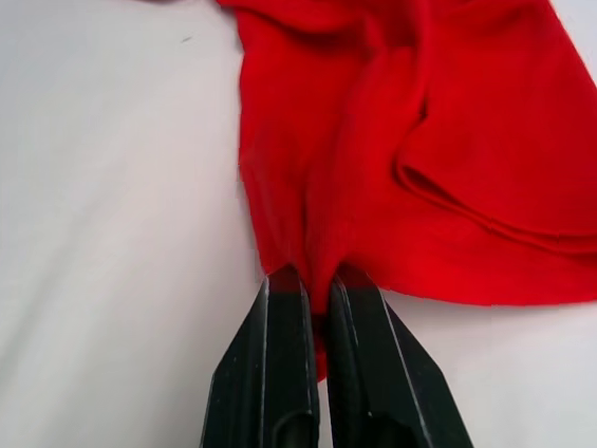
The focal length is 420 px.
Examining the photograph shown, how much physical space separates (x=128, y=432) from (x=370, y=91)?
148 mm

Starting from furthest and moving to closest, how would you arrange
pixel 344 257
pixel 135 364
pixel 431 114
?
1. pixel 431 114
2. pixel 135 364
3. pixel 344 257

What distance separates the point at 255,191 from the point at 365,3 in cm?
12.8

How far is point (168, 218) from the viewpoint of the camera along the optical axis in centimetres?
15.7

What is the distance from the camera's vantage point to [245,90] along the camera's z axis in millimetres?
191

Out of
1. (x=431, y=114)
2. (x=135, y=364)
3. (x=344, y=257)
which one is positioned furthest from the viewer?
(x=431, y=114)

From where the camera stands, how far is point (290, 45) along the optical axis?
205 millimetres

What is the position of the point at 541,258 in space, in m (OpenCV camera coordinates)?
(0.081, 0.011, 0.139)

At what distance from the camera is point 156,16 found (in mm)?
243

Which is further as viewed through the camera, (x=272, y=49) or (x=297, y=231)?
(x=272, y=49)

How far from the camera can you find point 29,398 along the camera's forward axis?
0.404 feet

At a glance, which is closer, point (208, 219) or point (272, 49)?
point (208, 219)

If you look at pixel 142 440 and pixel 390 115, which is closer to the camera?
pixel 142 440

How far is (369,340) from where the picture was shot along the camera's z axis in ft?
0.216

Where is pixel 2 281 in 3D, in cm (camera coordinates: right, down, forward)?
(-10.8, 2.1, 14.7)

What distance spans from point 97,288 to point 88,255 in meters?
0.016

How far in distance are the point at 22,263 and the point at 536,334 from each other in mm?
178

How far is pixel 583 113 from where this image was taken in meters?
0.173

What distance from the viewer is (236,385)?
61 millimetres

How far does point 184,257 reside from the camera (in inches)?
5.76

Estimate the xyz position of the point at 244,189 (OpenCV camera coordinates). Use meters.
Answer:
(-0.021, -0.013, 0.159)

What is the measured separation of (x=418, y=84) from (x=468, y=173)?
48 mm

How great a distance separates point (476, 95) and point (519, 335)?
0.354 ft
